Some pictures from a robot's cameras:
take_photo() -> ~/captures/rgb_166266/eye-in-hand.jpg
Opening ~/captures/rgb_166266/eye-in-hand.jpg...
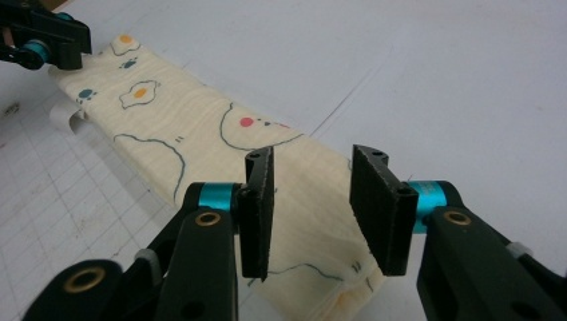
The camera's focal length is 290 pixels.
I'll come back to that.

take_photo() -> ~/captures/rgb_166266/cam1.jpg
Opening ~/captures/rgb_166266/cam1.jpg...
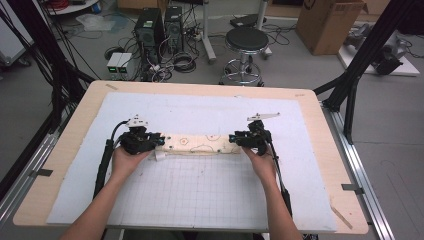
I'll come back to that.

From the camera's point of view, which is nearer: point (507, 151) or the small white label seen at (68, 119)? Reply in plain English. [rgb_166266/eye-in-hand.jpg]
Measured from the camera, the closer of point (507, 151) and the small white label seen at (68, 119) is point (507, 151).
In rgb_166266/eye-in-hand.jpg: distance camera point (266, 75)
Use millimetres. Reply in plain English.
The range from the camera to point (266, 75) is 213 millimetres.
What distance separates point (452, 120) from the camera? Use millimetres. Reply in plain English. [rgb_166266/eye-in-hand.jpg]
The camera sees point (452, 120) at a depth of 152 millimetres.
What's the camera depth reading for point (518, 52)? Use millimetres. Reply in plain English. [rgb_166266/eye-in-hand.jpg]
Measured from the camera, point (518, 52) is 164 millimetres away.
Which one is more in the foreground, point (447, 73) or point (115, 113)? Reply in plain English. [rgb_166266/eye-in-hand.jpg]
In the depth comparison of point (447, 73) and point (115, 113), the closer one is point (447, 73).
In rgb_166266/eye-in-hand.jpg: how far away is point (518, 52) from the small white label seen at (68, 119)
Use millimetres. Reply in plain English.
The straight-line distance between the small white label seen at (68, 119) and point (518, 52) is 315 millimetres.
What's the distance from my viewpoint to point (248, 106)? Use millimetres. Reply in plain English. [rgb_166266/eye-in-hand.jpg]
Relative to the camera, point (248, 106) sits at a depth of 200 millimetres.
